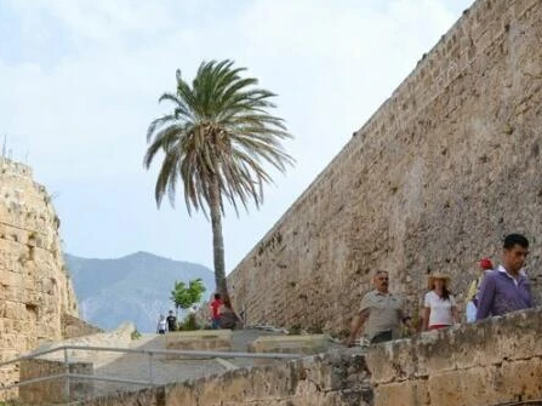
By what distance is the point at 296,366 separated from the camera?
21.4 ft

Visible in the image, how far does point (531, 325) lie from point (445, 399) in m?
0.64

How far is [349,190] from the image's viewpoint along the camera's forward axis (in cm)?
1910

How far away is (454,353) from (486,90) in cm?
799

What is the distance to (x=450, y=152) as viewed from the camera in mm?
14251

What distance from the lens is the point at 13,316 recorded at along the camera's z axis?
57.4 feet

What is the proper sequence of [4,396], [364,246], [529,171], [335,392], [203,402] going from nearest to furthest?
[335,392] → [203,402] → [529,171] → [4,396] → [364,246]

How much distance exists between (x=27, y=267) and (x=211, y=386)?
11358 millimetres

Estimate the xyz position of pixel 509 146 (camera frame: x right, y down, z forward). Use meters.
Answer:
(2.21, -0.53, 12.29)

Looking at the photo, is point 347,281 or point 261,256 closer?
point 347,281

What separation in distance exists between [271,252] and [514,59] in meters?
13.2

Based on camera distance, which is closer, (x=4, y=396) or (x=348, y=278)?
(x=4, y=396)

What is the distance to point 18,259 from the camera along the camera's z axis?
18114 mm

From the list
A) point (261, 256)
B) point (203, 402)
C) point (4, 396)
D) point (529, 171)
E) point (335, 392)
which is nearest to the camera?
point (335, 392)

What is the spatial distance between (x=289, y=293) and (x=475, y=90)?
33.0ft

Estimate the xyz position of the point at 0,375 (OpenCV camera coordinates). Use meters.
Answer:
(-3.17, 2.02, 15.78)

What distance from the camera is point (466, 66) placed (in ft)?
45.0

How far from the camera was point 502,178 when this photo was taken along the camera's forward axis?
12.5 m

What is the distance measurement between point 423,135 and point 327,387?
9281mm

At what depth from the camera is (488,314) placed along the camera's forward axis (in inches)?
258

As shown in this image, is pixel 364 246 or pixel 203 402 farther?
pixel 364 246

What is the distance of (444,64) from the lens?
47.5 ft

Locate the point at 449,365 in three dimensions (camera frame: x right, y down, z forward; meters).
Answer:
(0.71, 0.65, 5.36)
